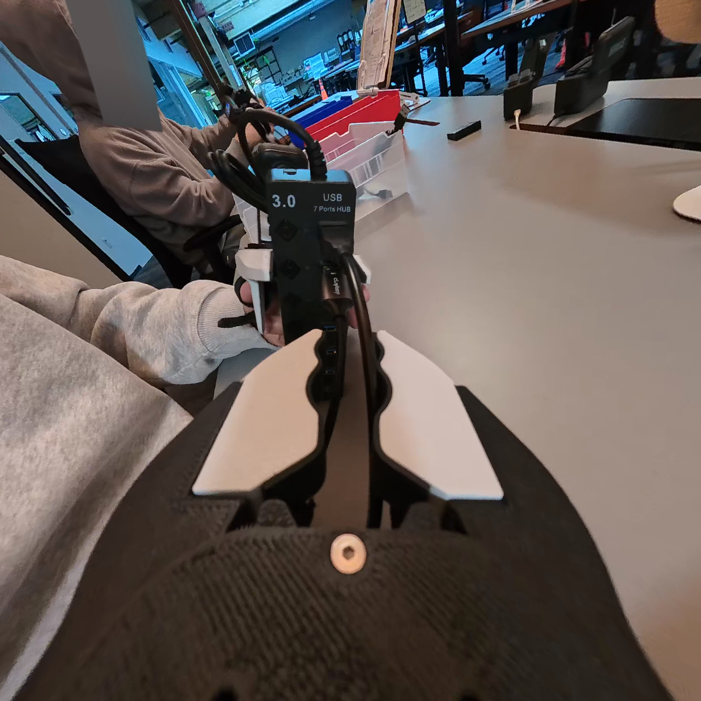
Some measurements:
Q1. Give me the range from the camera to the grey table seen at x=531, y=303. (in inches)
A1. 10.1 inches

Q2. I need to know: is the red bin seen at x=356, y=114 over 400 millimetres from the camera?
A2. yep

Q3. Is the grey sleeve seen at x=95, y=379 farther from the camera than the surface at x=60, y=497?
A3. yep

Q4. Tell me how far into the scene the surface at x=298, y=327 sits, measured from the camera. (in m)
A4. 0.206 metres

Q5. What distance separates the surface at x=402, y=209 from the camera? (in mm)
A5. 482 millimetres

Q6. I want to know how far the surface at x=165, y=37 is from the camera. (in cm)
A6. 475.2 centimetres

